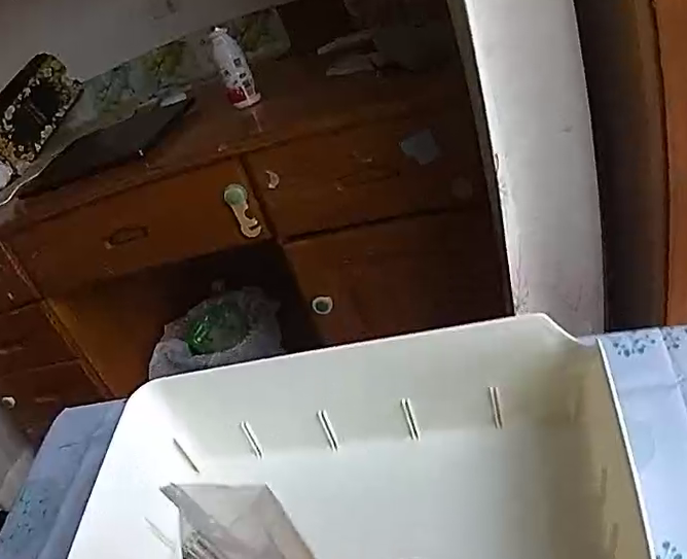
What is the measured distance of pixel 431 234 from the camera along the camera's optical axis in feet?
3.00

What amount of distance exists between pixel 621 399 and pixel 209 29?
1200mm

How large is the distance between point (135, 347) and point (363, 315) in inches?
23.23

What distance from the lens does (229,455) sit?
0.45 metres

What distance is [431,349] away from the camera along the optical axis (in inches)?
15.08

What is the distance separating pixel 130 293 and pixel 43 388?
0.932ft

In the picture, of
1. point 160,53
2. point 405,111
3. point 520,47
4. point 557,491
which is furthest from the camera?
point 160,53

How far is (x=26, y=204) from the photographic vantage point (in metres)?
1.04

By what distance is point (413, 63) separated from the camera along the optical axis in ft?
2.94

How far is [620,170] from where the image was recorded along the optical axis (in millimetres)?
616

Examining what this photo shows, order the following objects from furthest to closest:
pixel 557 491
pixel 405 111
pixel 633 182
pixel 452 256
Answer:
pixel 452 256 → pixel 405 111 → pixel 633 182 → pixel 557 491

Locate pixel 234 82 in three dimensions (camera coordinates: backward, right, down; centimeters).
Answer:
(-96.7, -16.9, -32.0)

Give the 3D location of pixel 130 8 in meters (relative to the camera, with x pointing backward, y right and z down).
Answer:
(-1.276, -0.465, -0.633)

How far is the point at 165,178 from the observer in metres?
0.92

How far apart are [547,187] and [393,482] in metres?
0.36

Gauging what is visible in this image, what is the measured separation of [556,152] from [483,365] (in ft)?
1.00

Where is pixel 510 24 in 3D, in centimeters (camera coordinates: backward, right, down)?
(-50.8, 14.3, -22.9)

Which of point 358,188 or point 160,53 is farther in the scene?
point 160,53

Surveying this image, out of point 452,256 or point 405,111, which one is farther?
point 452,256

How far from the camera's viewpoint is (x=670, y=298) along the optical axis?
1.952 feet

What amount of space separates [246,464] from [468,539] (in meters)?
0.18

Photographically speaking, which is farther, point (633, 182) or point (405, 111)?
point (405, 111)

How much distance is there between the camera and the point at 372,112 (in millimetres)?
822
